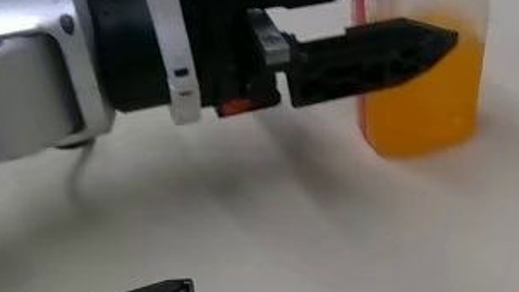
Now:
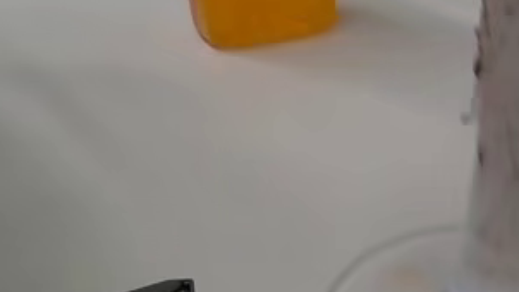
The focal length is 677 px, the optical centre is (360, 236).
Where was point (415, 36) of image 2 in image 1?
out of view
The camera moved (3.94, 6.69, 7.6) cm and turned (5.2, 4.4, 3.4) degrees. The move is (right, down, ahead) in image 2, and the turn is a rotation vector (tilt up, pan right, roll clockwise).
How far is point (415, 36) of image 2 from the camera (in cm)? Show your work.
In image 1: out of view, so can't triangulate
Depth ≈ 28.0 cm
